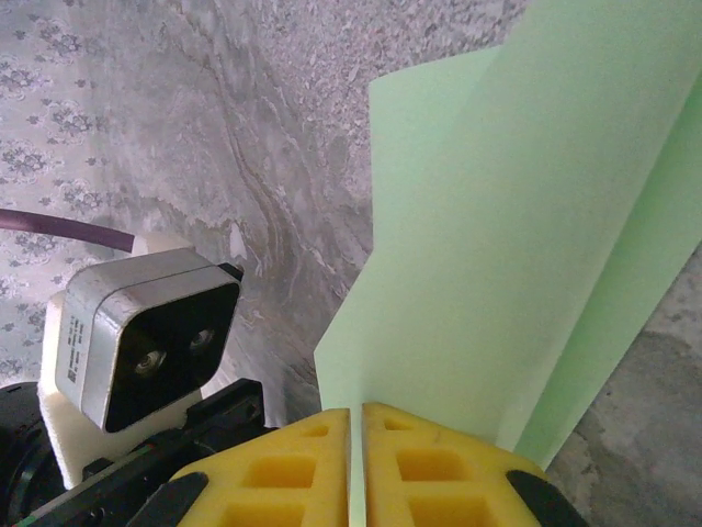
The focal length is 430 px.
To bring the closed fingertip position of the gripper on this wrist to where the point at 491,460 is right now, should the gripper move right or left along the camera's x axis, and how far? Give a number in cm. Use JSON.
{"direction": "right", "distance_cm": 2.1}

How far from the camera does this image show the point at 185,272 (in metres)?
0.122

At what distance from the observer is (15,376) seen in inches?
23.83

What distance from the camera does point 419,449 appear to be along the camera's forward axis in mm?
71

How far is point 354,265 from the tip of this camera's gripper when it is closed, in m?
0.050

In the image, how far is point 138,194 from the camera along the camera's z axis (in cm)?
41.6

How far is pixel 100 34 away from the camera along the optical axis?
18.96 inches

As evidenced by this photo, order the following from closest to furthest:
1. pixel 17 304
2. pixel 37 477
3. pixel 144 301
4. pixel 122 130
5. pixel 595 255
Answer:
pixel 595 255, pixel 144 301, pixel 37 477, pixel 122 130, pixel 17 304

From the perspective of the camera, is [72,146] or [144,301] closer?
[144,301]

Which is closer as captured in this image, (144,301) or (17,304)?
(144,301)

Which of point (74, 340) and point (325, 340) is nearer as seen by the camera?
point (74, 340)

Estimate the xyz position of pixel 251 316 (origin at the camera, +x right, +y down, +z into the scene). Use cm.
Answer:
(-4.8, 2.5, 20.6)

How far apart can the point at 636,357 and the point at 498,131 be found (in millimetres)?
45

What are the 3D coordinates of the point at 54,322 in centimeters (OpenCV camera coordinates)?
(-7.8, 1.5, 11.1)

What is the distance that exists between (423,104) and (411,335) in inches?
2.03

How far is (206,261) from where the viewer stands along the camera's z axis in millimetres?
132

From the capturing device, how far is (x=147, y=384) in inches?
4.57

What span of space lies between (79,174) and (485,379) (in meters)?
0.741

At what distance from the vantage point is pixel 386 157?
0.109 m

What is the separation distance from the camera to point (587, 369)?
2.91 inches

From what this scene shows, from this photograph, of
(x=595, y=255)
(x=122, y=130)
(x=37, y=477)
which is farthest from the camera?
(x=122, y=130)

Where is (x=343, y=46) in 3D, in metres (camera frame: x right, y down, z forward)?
(-0.002, -0.061, 0.120)

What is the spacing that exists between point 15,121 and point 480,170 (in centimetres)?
74.5

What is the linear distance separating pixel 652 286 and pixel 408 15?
0.252 ft

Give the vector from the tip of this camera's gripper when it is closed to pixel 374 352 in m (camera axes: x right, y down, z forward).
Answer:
(0.004, -0.014, 0.009)

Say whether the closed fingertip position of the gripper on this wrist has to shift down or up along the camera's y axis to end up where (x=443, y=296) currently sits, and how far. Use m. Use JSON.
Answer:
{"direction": "up", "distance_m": 0.028}
